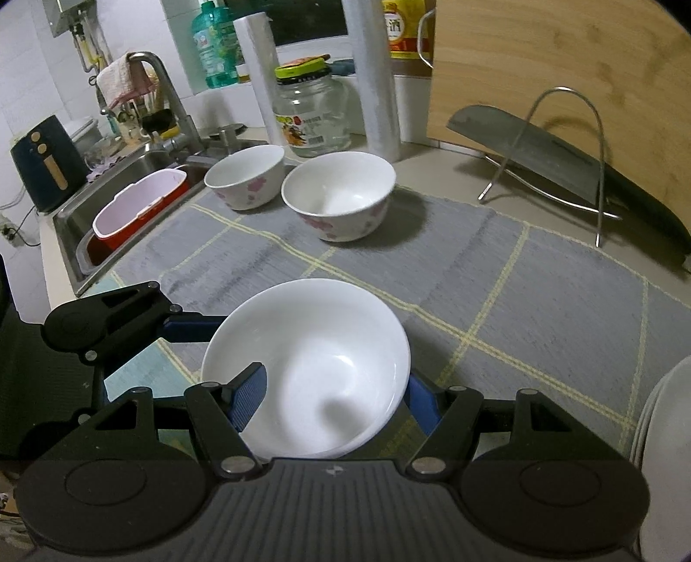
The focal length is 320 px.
**Now find how far the grey checked mat located at column 540, row 276 is from point column 89, row 374. I need it in inches. Round it. Write numbers in words.**
Thirteen inches.

**How far apart, point to point, are the sink located at column 85, row 206 and the bigger bowl located at column 340, row 196 (inches)? Round it. Write numbers in words.**
Thirty-four inches.

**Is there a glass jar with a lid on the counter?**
Yes, there is.

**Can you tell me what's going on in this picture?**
A black gripper is around a white bowl over a cloth-covered kitchen counter, with two more bowls and a sink behind it.

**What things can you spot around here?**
Bowls, a checked cloth, a sink, a faucet, a jar, a knife, a metal rack and a wooden board.

**Need the closer of the bigger bowl located at column 340, row 196 and the sink located at column 85, row 206 to the camera.**
The bigger bowl.

**Depth estimate for the grey checked mat located at column 540, row 276, please. I need it in inches. Round it. Write numbers in words.**
Ten inches.

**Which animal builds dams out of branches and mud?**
The beaver.

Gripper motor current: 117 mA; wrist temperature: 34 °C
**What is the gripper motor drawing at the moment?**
117 mA

